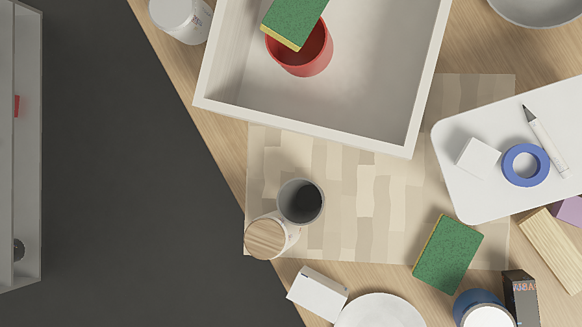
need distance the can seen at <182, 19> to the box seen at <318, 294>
17.7in.
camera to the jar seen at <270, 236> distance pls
32.4in.
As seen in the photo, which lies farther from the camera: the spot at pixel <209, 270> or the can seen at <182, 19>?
The spot at pixel <209, 270>.
